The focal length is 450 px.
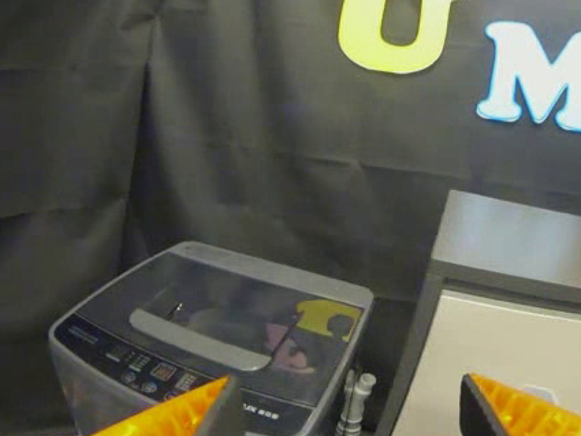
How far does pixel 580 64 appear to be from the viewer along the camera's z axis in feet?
2.941

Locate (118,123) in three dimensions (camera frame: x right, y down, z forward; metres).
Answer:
(-0.440, -0.263, 1.049)

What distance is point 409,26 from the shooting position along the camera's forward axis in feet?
3.348

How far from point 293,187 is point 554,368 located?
888 millimetres

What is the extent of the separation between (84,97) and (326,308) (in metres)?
0.791

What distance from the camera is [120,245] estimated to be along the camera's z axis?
1.133 meters

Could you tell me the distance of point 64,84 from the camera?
906mm

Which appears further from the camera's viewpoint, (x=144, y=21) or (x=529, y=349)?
(x=144, y=21)

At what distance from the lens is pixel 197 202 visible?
3.771 feet

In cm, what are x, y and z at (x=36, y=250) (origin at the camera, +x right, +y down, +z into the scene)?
(-60.7, 9.3, 93.9)

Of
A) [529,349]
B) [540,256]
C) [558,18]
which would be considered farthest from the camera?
[558,18]

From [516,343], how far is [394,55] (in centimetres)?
93.3

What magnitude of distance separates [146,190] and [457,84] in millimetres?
867

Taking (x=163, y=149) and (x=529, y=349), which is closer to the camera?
(x=529, y=349)

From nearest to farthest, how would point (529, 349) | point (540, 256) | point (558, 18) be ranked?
point (529, 349) → point (540, 256) → point (558, 18)

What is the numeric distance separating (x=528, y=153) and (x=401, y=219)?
1.245 feet

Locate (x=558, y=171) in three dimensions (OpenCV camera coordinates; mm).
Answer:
(664, -130, 969)

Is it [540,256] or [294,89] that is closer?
[540,256]

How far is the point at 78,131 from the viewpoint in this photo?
3.183ft

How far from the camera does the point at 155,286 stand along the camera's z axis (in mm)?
648

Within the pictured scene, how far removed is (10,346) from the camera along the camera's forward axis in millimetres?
894

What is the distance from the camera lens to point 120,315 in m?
0.570

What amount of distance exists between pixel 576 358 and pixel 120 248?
108.3cm
